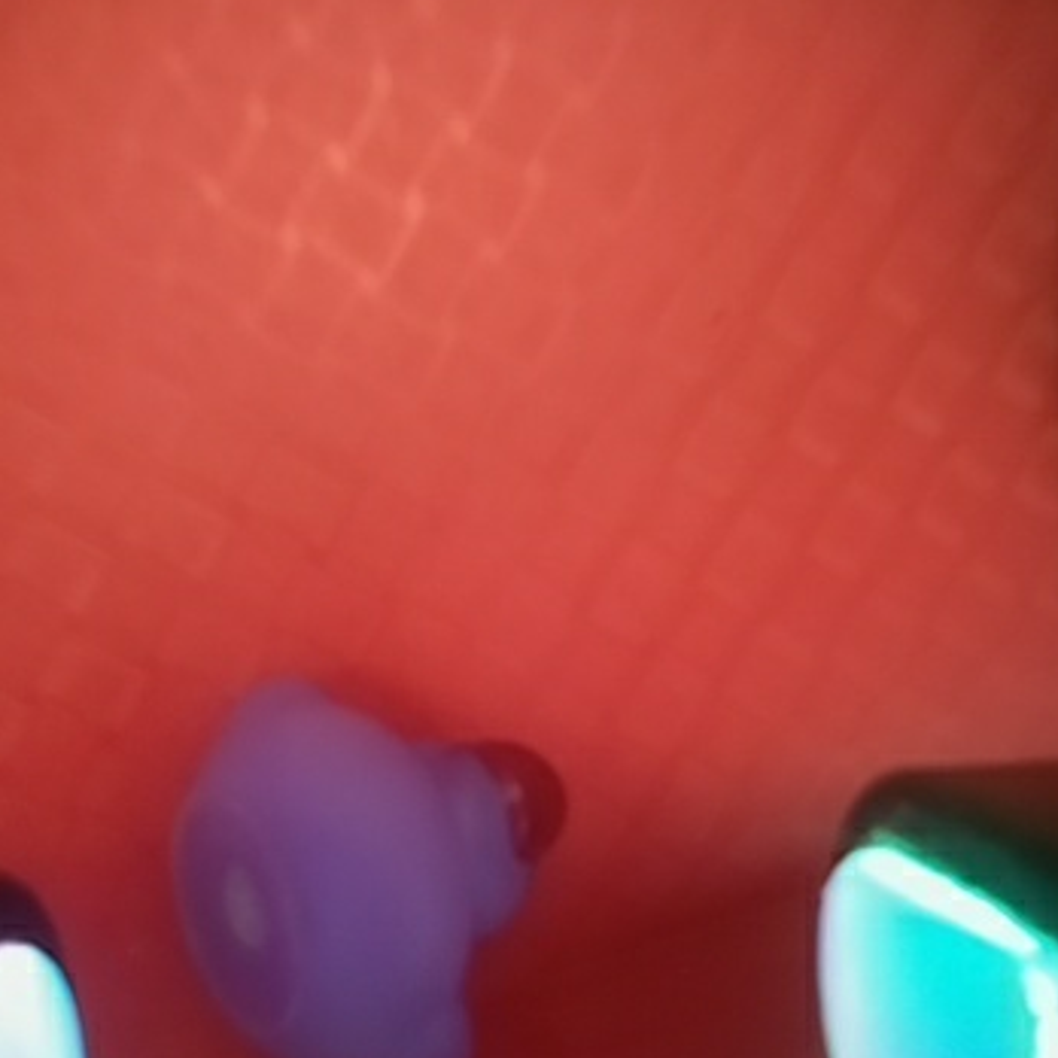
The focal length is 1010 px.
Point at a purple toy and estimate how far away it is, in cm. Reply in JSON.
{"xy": [338, 883], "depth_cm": 7.4}
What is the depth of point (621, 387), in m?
0.10
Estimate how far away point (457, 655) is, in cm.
9.6
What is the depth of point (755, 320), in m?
0.10
